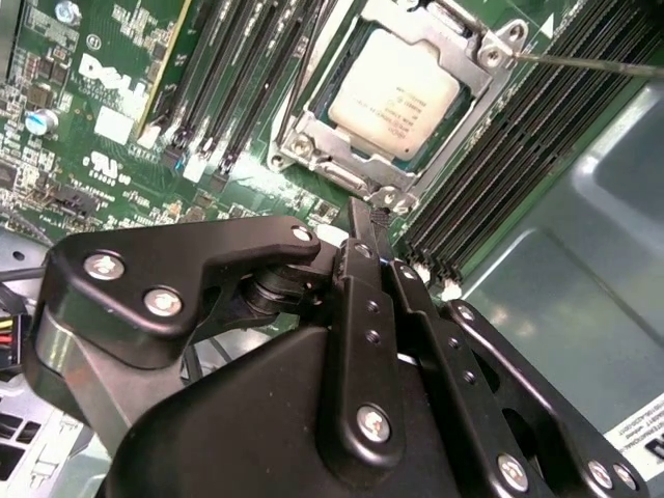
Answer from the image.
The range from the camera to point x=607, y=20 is 0.159 meters.
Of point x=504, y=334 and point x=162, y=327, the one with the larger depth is point x=504, y=334.
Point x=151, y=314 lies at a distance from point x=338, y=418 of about 0.034 meters.
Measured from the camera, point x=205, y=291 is 0.096 meters away.
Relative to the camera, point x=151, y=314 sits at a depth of 0.066 meters.
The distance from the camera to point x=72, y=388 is 0.070 meters.
